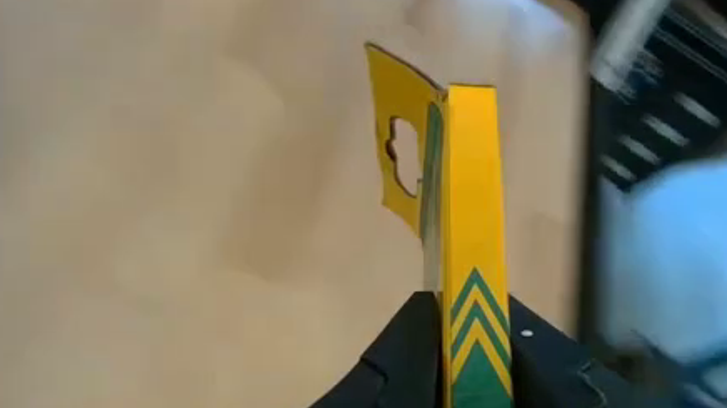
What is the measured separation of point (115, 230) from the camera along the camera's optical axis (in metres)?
0.28

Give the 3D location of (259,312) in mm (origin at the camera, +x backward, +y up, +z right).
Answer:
(-284, -57, -53)

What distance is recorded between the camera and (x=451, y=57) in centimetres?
44.7

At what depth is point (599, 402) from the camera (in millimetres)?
61

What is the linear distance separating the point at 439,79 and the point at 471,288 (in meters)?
0.37

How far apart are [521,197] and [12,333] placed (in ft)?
1.04

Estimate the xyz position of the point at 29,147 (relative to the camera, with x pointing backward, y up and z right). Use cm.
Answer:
(-28.3, 2.8, -16.6)

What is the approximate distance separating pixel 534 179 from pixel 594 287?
9.4 cm

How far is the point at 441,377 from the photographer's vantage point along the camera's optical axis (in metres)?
0.07

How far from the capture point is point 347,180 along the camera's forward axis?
0.35 m

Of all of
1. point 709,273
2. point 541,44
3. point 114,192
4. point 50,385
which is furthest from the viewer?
point 709,273

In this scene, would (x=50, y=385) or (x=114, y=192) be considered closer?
(x=50, y=385)

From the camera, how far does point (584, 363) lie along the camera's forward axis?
0.234ft

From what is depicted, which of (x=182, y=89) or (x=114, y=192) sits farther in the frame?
(x=182, y=89)

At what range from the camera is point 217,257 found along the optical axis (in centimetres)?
29.0

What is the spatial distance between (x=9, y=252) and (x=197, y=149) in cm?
10.5

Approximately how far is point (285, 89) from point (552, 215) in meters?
0.22

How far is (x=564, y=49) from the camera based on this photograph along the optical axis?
52.4 centimetres

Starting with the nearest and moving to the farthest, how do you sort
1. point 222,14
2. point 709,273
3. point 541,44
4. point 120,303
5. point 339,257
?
1. point 120,303
2. point 339,257
3. point 222,14
4. point 541,44
5. point 709,273

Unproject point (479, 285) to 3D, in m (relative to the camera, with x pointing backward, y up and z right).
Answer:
(-0.079, -0.012, 0.017)

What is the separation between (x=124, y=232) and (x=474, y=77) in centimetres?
29.5

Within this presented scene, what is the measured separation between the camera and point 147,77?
328 millimetres

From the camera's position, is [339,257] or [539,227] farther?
[539,227]
